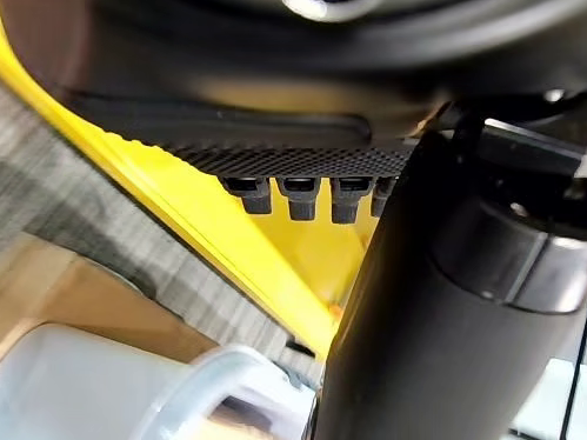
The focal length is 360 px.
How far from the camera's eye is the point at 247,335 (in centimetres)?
96.8

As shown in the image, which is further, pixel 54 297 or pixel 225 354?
pixel 54 297

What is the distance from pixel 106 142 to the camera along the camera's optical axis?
17.74 inches

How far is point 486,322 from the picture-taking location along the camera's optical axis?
50 millimetres

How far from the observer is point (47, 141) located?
57.3 centimetres

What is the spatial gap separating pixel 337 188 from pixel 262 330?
93.3cm

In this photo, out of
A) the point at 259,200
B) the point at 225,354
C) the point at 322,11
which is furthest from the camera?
the point at 225,354

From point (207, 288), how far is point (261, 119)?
824 millimetres

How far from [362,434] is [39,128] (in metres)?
0.65

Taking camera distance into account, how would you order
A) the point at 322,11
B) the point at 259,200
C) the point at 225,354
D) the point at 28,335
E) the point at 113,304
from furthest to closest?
the point at 113,304 > the point at 28,335 > the point at 225,354 > the point at 259,200 > the point at 322,11

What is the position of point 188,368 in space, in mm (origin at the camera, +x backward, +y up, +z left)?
(-245, -103, 72)

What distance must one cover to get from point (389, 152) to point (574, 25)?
0.127 ft

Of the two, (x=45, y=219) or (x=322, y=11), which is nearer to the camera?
(x=322, y=11)

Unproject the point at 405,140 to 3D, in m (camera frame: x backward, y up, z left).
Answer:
(-0.063, 0.014, -0.020)

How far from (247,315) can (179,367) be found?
0.73 meters

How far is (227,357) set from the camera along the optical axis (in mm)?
262

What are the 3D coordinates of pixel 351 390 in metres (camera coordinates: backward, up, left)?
(-0.065, -0.032, -0.011)

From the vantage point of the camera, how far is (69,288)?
43.9 centimetres

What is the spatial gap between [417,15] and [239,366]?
0.881 feet

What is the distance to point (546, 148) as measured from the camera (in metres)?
0.05

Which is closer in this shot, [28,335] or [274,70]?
[274,70]

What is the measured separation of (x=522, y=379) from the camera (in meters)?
0.06

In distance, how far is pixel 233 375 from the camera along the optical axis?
0.862ft
